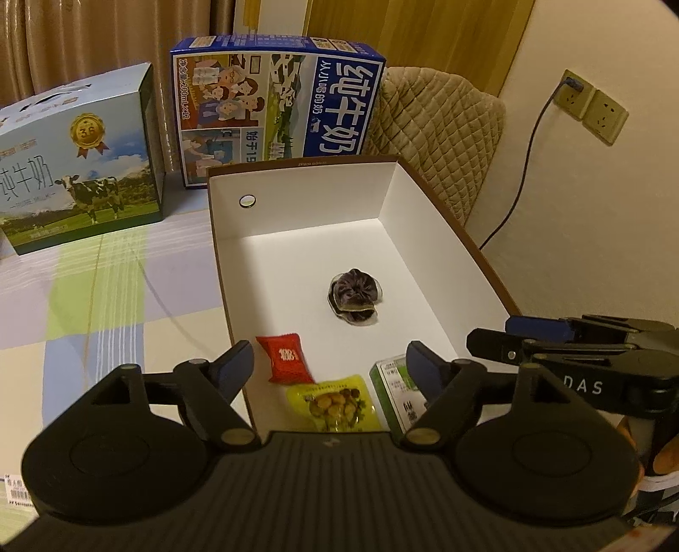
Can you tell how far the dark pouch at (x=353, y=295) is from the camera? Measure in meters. 0.344 meters
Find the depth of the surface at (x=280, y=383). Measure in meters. 0.288 meters
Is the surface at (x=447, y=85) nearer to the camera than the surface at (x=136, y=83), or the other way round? the surface at (x=136, y=83)
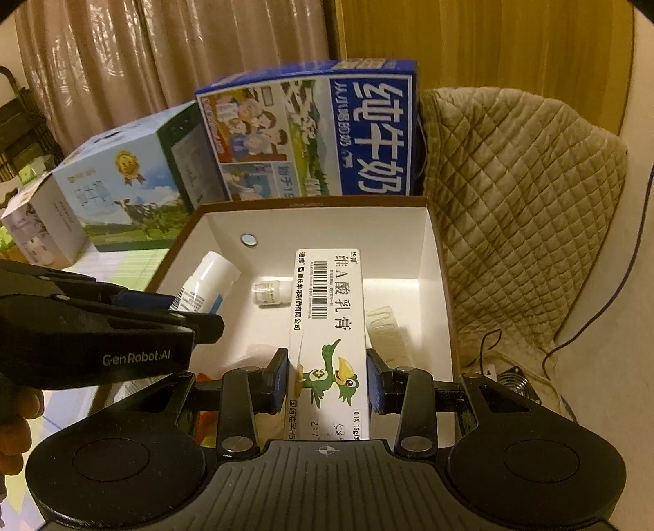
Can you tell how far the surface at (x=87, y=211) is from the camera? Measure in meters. 0.410 meters
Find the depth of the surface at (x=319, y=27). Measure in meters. 0.821 meters
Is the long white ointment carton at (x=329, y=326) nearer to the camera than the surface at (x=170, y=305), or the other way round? the long white ointment carton at (x=329, y=326)
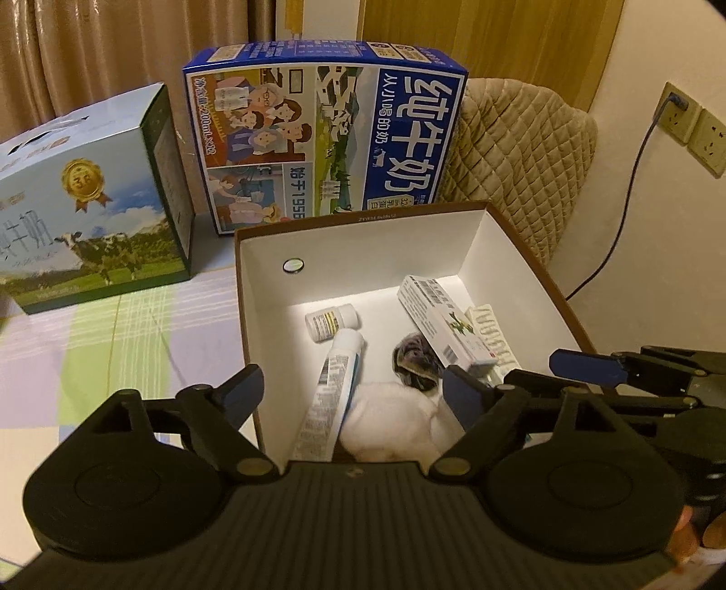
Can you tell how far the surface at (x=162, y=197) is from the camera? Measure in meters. 0.277 meters
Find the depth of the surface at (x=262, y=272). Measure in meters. 0.304 meters
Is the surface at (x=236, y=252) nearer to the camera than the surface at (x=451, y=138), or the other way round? the surface at (x=236, y=252)
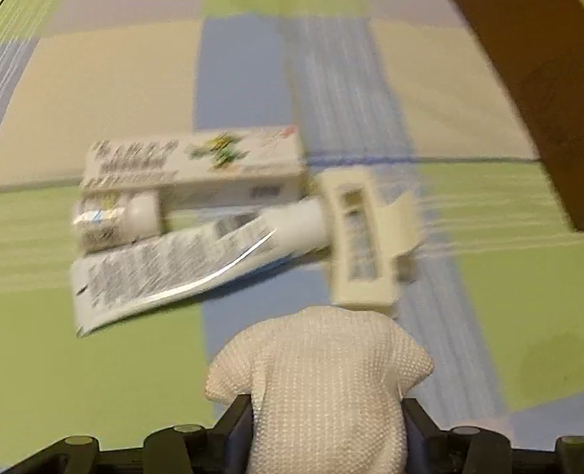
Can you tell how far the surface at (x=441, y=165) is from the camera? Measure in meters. 0.325 meters
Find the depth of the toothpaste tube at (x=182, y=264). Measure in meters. 0.254 meters
